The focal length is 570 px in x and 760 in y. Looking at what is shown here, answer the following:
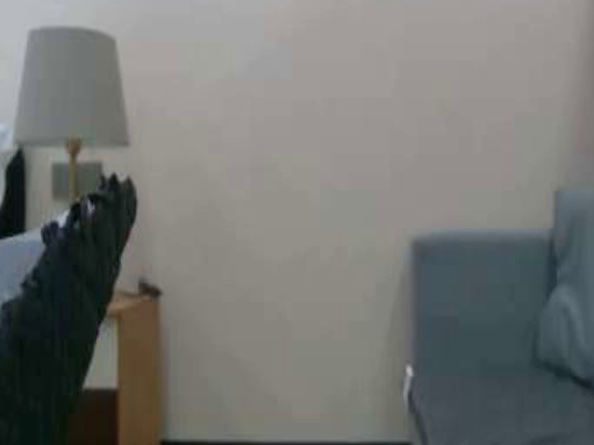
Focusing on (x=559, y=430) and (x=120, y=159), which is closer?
(x=559, y=430)

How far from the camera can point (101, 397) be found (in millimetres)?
1685

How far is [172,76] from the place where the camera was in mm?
1907

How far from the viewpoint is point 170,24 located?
190.1cm

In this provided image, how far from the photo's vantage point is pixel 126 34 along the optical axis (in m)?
1.915

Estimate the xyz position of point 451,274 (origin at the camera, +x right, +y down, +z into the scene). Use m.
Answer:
(0.473, 0.120, 1.712)

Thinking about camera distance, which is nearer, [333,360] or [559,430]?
[559,430]

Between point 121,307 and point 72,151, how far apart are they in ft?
1.263

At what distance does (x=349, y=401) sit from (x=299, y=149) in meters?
0.649

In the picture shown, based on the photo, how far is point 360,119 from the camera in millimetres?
1858

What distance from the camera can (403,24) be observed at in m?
1.836

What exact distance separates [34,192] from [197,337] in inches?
26.39

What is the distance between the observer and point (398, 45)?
1.840 meters

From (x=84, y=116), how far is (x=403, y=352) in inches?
44.20

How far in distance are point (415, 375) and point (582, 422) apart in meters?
0.489

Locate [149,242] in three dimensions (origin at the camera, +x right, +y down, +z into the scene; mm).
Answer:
(-494, 49, 1924)

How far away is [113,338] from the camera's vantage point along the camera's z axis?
5.041ft

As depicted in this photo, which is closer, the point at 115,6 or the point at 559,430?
the point at 559,430

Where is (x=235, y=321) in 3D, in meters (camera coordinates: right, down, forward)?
(-0.203, 0.247, 1.905)

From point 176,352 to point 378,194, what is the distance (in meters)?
0.782

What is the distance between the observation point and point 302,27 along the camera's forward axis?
6.116 feet
